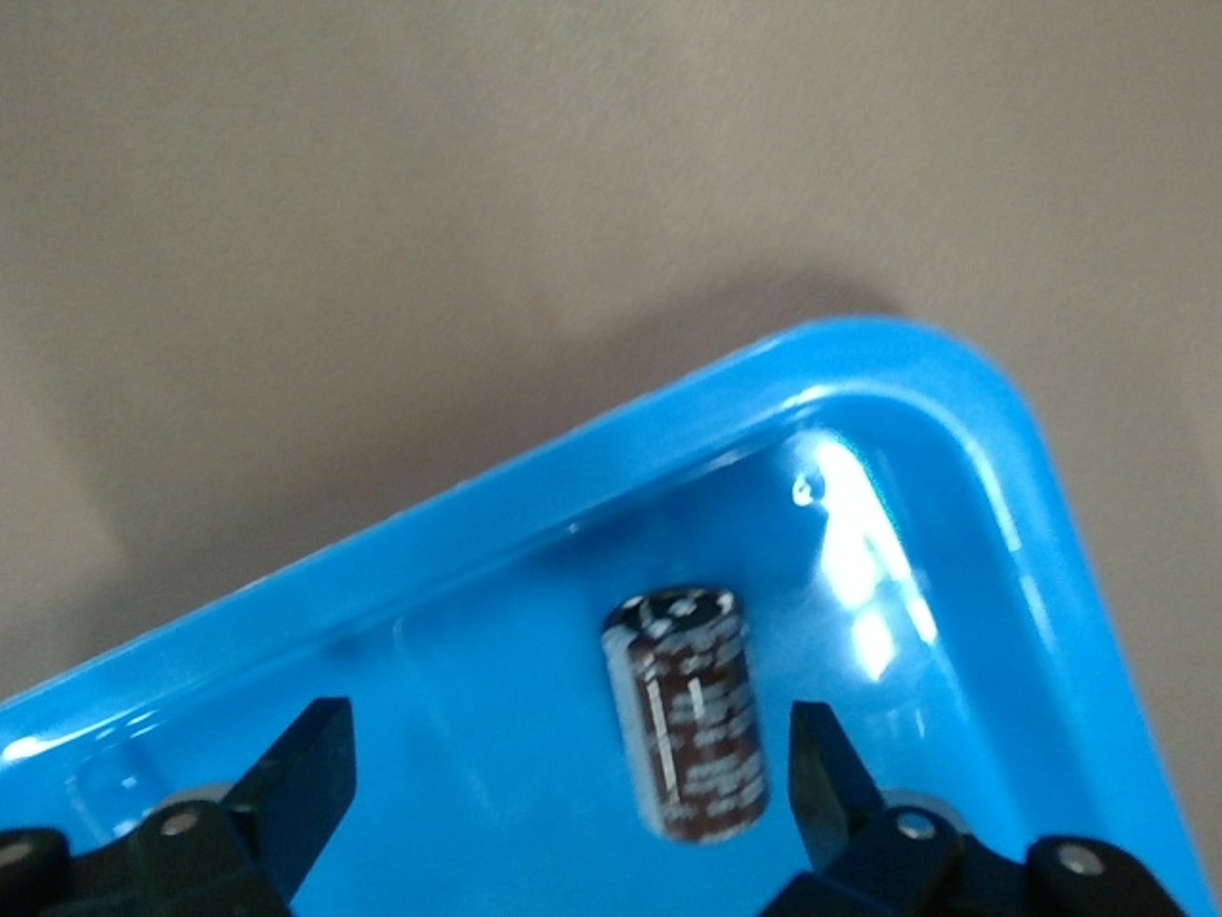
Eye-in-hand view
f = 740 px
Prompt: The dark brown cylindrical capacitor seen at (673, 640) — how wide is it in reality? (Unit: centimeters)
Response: 2.7 centimeters

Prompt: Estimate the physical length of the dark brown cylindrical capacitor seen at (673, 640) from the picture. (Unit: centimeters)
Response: 5.2 centimeters

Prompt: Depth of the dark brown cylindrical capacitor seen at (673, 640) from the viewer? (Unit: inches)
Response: 5.7 inches

